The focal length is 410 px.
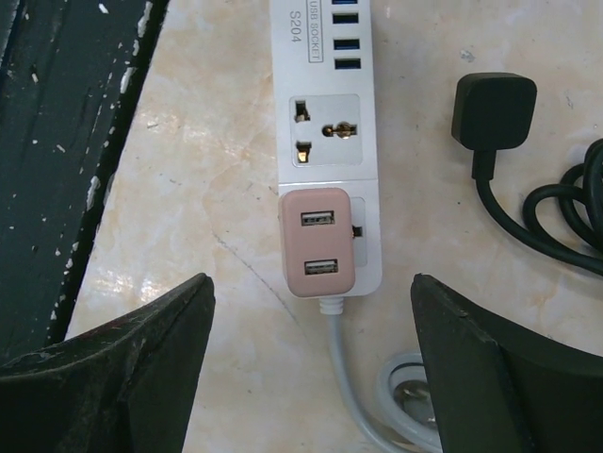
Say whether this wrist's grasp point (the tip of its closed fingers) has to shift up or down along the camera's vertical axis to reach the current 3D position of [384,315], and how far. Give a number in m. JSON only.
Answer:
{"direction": "down", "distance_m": 0.029}

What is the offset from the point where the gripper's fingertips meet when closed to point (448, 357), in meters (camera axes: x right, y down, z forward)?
(0.034, 0.014, -0.042)

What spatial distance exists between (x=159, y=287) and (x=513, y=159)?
21.1 centimetres

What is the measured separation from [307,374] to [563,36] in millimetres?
241

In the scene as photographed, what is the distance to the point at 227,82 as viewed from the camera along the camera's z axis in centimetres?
22.6

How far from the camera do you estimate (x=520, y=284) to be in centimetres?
22.6

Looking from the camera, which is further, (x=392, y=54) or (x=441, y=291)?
(x=392, y=54)

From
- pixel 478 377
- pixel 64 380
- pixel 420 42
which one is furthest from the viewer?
pixel 420 42

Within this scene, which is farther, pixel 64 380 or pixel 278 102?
pixel 278 102

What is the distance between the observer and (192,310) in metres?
0.128

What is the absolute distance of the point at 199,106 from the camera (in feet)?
0.744

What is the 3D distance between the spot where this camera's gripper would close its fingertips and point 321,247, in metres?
0.014

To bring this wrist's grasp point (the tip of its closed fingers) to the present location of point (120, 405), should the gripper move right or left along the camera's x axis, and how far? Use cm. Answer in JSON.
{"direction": "left", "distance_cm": 4.1}

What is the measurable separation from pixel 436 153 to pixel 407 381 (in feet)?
0.412

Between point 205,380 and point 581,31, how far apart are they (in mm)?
291

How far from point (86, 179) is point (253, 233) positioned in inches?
3.75

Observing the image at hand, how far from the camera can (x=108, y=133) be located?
8.94 inches

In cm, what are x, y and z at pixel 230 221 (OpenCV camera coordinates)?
(-3.9, -0.3, 22.8)

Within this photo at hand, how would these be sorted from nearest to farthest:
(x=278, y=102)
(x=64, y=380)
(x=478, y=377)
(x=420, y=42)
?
1. (x=64, y=380)
2. (x=478, y=377)
3. (x=278, y=102)
4. (x=420, y=42)

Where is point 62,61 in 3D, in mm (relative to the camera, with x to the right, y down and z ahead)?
(-128, -88, 225)

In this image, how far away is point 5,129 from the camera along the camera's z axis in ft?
0.741

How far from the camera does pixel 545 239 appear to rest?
0.218 m

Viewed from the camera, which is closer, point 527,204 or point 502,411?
point 502,411

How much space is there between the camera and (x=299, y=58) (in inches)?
7.66

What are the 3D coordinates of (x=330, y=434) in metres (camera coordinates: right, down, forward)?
(0.016, 0.119, 0.230)

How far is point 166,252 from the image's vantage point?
0.229 m

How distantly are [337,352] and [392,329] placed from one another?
0.110 ft
